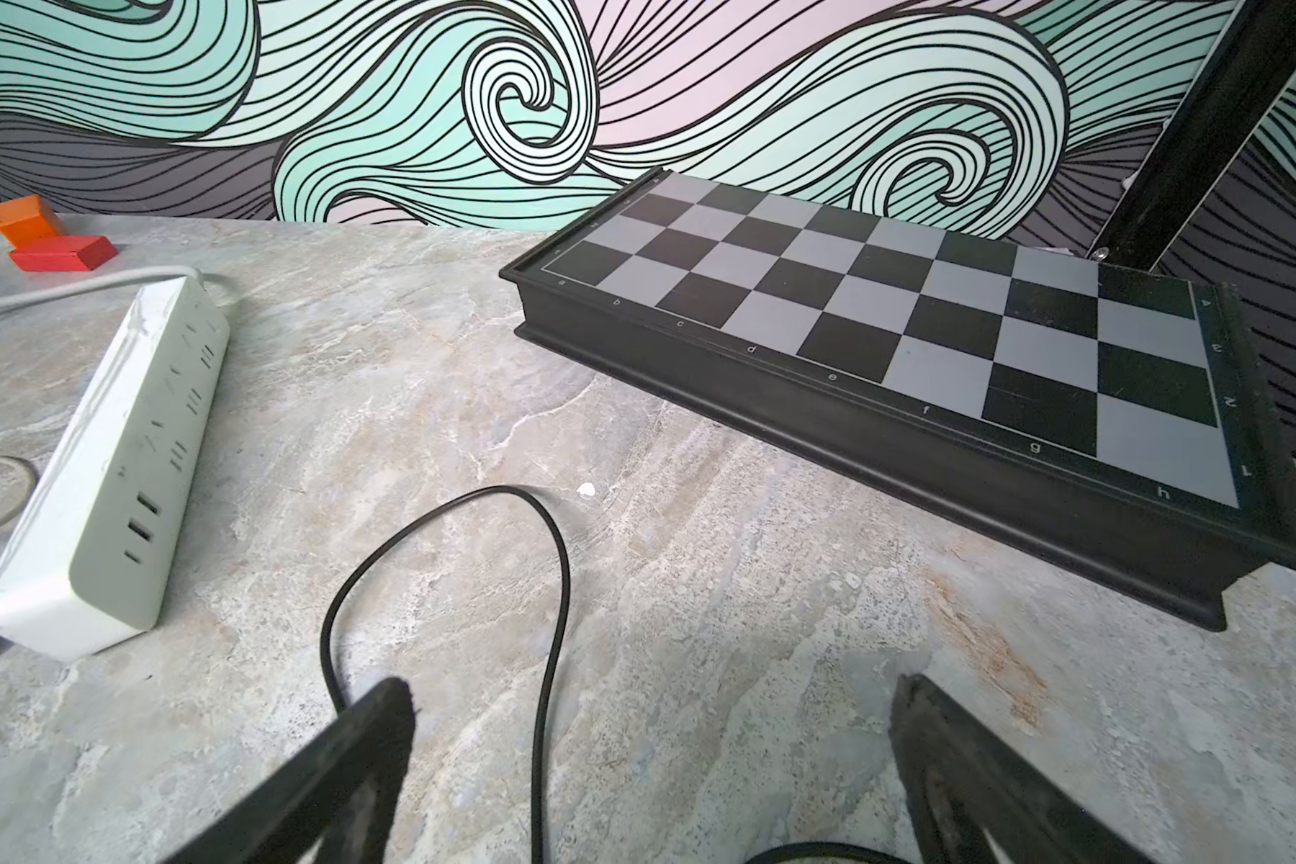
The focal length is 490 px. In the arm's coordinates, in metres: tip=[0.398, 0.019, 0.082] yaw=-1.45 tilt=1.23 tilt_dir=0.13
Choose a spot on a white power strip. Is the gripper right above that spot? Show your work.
White power strip: pixel (75, 589)
Where the gripper would land: (654, 794)
Error right in the picture ≈ -0.200 m
Error up in the picture ≈ 0.048 m
Picture right, in the arm's axes = (cos(yaw), sin(yaw)) = (cos(-1.45), sin(-1.45)) = (0.121, -0.993)
Picture up, in the arm's axes = (-sin(yaw), cos(yaw)) = (0.993, 0.121)
Move = error right · picture right + error up · picture up = -0.200 · (0.121, -0.993) + 0.048 · (0.993, 0.121) = (0.023, 0.204) m
Goal = tip + move = (0.398, 0.019) + (0.023, 0.204) = (0.421, 0.223) m
Distance to move = √(0.023² + 0.204²) = 0.205 m
Lined up (within 0.02 m)? 0.205 ≥ 0.02, so no
